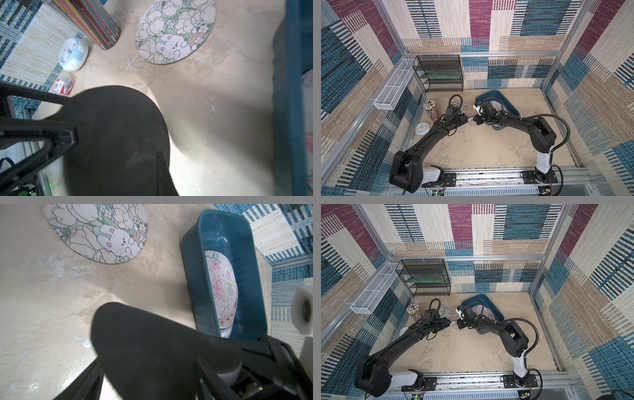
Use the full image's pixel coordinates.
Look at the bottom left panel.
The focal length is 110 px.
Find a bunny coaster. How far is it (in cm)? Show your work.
Position in the image: (101, 233)
Endpoints: (56, 234), (147, 234)
Size in pixels = 147 - 56 = 91 px
Real size ~ 15.4 cm
Depth = focal length * real size / size in pixels = 110 * 15.4 / 91 = 18.6 cm
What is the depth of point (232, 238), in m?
0.353
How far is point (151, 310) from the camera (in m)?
0.230
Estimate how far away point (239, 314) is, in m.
0.384
